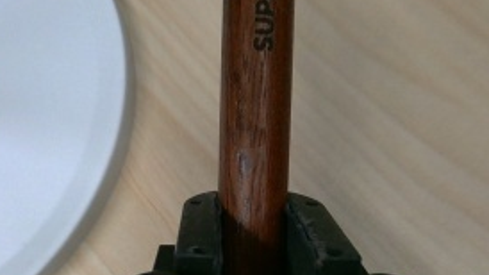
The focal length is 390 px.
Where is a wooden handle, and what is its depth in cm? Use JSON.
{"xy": [257, 0], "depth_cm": 8.4}
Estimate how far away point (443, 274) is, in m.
0.144
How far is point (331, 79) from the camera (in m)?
0.159
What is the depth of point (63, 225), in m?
0.146
